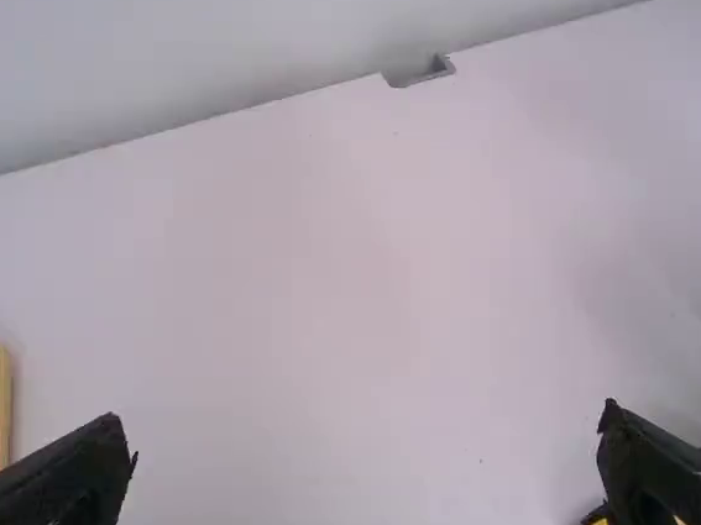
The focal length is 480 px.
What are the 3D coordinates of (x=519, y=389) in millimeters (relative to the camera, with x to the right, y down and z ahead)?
(96, 72, 272)

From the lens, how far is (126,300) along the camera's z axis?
328 mm

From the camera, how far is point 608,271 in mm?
312

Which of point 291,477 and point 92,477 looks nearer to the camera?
point 92,477

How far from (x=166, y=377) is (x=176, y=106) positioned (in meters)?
0.264

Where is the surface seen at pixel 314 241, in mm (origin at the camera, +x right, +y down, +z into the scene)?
(-25, -15, 345)

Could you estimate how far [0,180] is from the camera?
1.341 ft

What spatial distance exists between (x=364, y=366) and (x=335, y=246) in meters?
0.092

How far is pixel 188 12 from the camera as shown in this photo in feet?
1.272

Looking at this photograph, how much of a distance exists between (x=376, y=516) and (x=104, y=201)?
307 millimetres

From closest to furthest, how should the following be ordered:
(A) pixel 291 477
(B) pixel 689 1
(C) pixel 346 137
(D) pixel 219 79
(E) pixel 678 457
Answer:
(E) pixel 678 457 < (A) pixel 291 477 < (C) pixel 346 137 < (D) pixel 219 79 < (B) pixel 689 1

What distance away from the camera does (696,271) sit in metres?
0.307

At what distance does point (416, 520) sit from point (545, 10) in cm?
49.7

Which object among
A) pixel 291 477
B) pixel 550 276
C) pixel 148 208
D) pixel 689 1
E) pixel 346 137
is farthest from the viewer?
pixel 689 1

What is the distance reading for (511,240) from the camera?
0.332 m

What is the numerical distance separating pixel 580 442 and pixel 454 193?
189mm

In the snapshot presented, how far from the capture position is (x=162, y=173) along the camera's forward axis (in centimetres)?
39.8

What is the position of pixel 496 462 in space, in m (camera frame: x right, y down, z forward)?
(0.077, 0.105, 0.250)

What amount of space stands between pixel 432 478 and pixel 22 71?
1.376ft

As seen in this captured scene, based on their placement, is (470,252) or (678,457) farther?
(470,252)

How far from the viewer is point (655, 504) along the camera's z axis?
0.259 feet

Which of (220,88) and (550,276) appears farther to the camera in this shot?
(220,88)

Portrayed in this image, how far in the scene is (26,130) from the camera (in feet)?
1.362
